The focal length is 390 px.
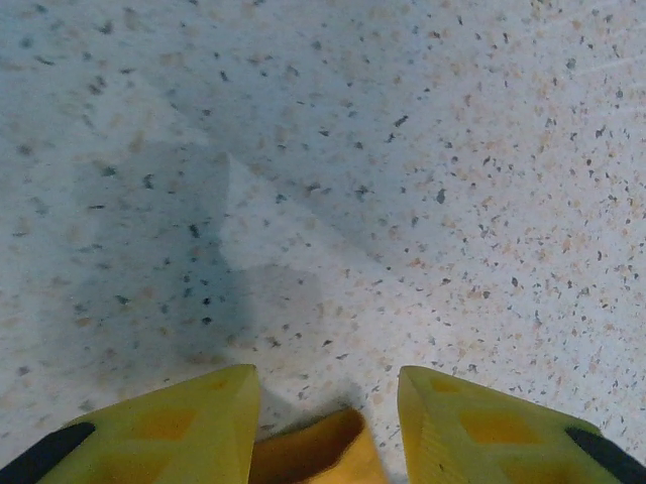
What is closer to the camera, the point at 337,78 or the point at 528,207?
the point at 337,78

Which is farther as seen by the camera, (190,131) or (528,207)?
(528,207)

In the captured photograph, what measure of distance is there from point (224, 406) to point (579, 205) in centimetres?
14.2

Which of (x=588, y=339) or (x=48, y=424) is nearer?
(x=48, y=424)

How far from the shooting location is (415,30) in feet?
0.365

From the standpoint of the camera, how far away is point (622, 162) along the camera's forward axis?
0.150 metres

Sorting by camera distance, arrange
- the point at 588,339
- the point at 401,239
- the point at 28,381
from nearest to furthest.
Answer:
the point at 28,381 → the point at 401,239 → the point at 588,339

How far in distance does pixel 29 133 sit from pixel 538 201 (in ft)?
0.485

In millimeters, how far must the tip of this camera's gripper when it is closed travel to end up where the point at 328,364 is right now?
21

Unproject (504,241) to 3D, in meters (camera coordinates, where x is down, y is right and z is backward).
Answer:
(0.000, 0.061, -0.133)

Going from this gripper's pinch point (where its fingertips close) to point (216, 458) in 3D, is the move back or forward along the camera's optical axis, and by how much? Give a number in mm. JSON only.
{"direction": "back", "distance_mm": 31}

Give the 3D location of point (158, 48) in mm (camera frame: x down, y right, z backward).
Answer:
(-44, -37, -88)

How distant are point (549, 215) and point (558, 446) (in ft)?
0.332

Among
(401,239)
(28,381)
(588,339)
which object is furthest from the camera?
(588,339)

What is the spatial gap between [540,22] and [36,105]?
0.478 feet

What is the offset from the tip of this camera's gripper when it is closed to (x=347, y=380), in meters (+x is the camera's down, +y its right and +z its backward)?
(0.007, 0.006, -0.024)

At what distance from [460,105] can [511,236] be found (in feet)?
0.157

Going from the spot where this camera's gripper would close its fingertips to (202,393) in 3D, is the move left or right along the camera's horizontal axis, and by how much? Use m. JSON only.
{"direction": "left", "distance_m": 0.024}

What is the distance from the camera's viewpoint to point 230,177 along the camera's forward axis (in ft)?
0.320

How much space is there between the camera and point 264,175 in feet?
0.330

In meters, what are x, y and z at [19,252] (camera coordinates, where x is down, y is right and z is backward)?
(0.002, -0.065, -0.083)

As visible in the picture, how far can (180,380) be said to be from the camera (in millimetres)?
99

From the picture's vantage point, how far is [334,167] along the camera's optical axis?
0.352 ft

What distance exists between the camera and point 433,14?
0.113 meters

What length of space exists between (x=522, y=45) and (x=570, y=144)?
0.040 metres

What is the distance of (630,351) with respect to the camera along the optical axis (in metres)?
0.166

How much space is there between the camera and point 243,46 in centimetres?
9.5
